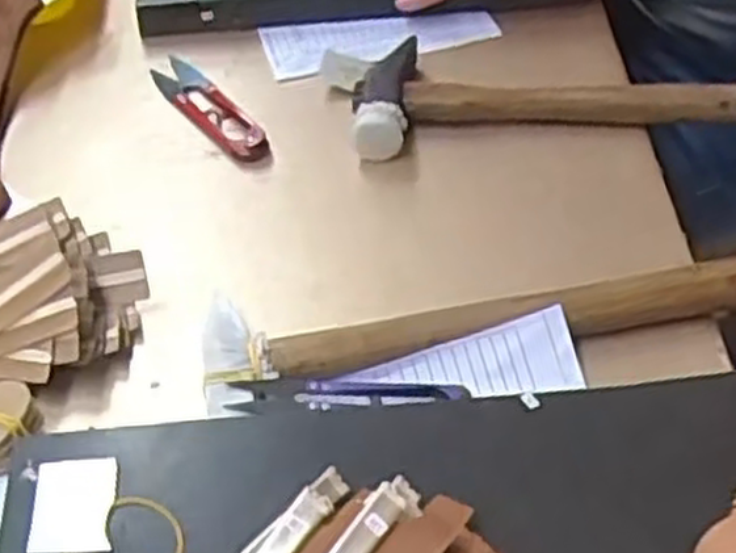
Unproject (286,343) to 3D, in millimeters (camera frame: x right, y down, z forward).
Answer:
(-36, 29, 442)

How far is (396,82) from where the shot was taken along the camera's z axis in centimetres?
56.8

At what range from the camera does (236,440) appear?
1.318 ft

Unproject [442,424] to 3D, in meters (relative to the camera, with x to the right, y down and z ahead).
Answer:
(0.030, 0.060, 0.404)

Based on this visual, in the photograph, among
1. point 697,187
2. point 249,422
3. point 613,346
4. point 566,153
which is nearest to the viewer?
point 249,422

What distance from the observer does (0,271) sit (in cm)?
47.1

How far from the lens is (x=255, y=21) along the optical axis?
661mm

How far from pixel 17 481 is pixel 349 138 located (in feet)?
0.88

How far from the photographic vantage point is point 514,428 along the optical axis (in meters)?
0.40

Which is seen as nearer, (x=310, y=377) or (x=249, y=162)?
(x=310, y=377)

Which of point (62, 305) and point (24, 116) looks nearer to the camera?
point (62, 305)

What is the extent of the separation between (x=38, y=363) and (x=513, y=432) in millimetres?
209

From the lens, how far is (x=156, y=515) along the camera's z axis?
376 mm

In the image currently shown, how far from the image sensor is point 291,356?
44.1 centimetres

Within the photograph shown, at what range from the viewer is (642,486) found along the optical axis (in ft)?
1.25

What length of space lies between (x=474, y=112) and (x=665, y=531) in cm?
27.9

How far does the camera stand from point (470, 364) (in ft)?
1.45

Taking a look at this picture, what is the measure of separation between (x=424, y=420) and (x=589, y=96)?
247mm

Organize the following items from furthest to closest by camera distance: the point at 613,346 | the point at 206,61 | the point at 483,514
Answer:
the point at 206,61, the point at 613,346, the point at 483,514

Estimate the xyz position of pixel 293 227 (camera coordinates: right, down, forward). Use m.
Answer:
(-0.039, -0.025, 0.528)

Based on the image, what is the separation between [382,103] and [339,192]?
52 mm

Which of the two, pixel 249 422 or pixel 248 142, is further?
pixel 248 142

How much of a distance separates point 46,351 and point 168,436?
0.08 metres
